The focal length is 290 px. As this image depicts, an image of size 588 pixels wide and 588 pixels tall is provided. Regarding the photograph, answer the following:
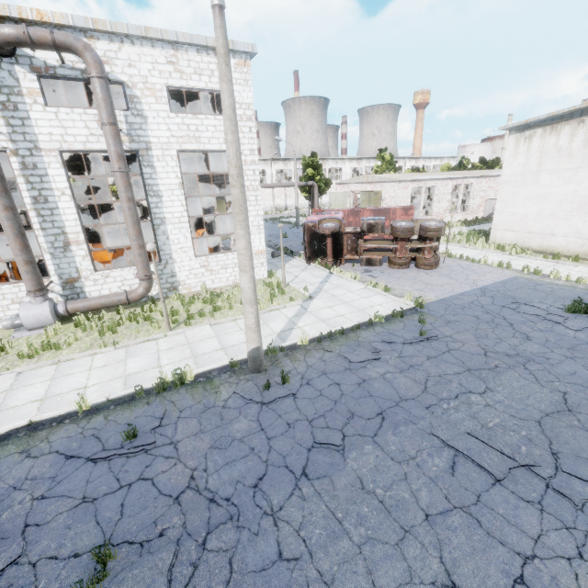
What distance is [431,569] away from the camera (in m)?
4.17

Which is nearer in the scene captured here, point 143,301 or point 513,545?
point 513,545

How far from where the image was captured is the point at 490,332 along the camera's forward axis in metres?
10.3

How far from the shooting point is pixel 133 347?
1050 centimetres

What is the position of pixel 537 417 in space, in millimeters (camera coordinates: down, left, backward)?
(2794, -5516, -6648)

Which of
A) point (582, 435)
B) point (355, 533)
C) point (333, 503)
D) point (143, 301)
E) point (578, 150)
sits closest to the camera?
point (355, 533)

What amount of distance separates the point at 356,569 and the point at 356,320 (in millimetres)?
8209

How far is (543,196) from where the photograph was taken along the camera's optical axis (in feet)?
62.4

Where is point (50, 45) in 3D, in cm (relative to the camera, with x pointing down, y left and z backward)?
(-850, 834, -1005)

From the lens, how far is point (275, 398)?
755cm

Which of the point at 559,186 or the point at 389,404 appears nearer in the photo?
the point at 389,404

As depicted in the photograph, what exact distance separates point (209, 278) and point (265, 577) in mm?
13571

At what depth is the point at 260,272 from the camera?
17.4m

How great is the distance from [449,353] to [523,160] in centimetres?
1820

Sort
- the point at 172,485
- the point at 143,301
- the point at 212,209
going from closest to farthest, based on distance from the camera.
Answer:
1. the point at 172,485
2. the point at 143,301
3. the point at 212,209

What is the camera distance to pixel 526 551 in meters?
4.31

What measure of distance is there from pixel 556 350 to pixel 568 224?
14.1m

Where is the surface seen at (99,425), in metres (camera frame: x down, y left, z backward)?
(3.16, 4.66, -7.05)

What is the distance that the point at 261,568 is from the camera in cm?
427

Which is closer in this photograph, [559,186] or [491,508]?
[491,508]

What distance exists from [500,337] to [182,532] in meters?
10.5

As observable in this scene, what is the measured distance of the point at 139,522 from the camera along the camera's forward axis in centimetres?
495

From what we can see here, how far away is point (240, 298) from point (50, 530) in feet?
34.6
